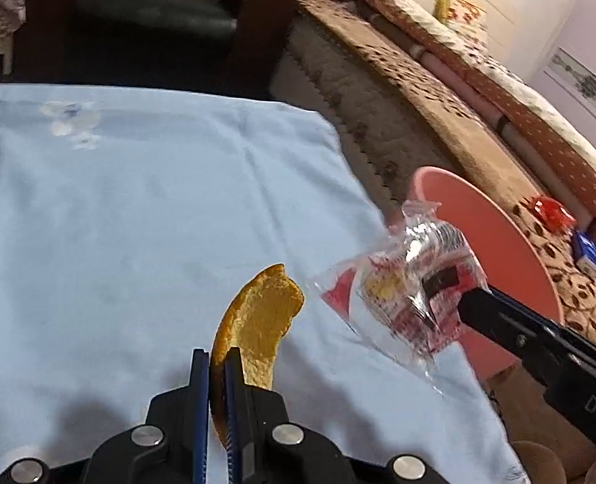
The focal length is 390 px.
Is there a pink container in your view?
Yes, there is.

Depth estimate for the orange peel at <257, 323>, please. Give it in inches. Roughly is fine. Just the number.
5

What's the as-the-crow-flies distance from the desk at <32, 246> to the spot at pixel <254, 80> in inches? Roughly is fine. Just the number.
50

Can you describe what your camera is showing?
Black gripper jaws hold a curved orange-yellow peel over a light blue cloth, while a black arm at the right is by a clear plastic wrapper near a pink bin, with a patterned sofa behind.

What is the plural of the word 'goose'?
Geese

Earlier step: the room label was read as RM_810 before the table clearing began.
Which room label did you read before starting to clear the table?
RM_810

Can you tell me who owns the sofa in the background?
No, the photo can't show that.

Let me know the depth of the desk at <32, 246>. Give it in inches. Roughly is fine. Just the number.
7

